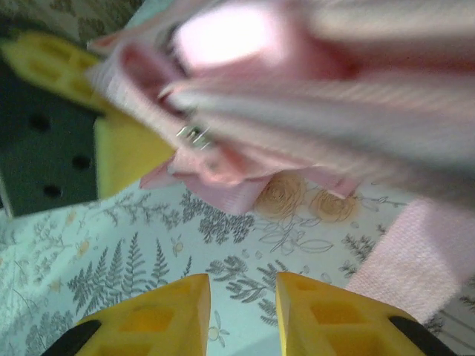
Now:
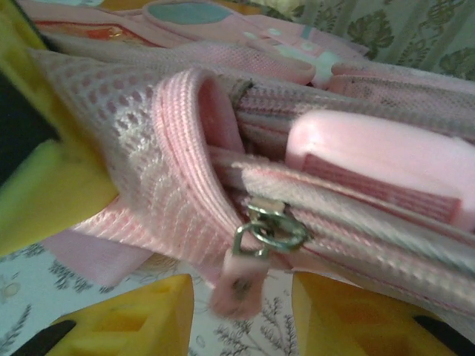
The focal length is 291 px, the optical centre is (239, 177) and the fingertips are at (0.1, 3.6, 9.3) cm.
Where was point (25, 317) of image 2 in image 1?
[189, 265]
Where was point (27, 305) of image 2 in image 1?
[189, 257]
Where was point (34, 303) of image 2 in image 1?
[193, 255]
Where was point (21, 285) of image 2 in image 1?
[183, 243]
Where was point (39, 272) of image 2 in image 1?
[193, 232]
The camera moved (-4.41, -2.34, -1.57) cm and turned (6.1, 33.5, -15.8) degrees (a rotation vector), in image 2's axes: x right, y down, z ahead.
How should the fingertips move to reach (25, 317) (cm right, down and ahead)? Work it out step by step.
Match in image 1: (189, 265)
Lens distortion: small
Corrected for the turn = (189, 265) rotated by (-6.1, -33.5, 15.8) degrees = (-85, 288)
Parallax in x = -85 − 25 = -110 px
Pixels from centre = -85 − 239 = -324 px
Depth = (focal length × move right − pixels from centre × move ahead) / parallax = (291 × (-4.41) − (-324) × (-1.57)) / (-110) = (-1283.31 − 508.68) / (-110) = -1791.99 / (-110) = 16.3 cm
Right of the camera ≈ -12.2 cm
Down from the camera ≈ 8.0 cm
Offset = (right, down, depth) − fingertips = (-12.2, 8.0, 16.3) − (0.1, 3.6, 9.3) = (-12.3, 4.4, 7.0) cm
If I closed now, would that point be between the fingertips? no
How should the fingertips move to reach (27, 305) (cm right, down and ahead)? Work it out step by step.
Match in image 1: (189, 257)
Lens distortion: small
Corrected for the turn = (189, 257) rotated by (-6.1, -33.5, 15.8) degrees = (-80, 276)
Parallax in x = -80 − 27 = -107 px
Pixels from centre = -80 − 239 = -319 px
Depth = (focal length × move right − pixels from centre × move ahead) / parallax = (291 × (-4.41) − (-319) × (-1.57)) / (-107) = (-1283.31 − 500.83) / (-107) = -1784.14 / (-107) = 16.7 cm
Right of the camera ≈ -12.4 cm
Down from the camera ≈ 7.4 cm
Offset = (right, down, depth) − fingertips = (-12.4, 7.4, 16.7) − (0.1, 3.6, 9.3) = (-12.5, 3.8, 7.4) cm
If I closed now, would that point be between the fingertips? no
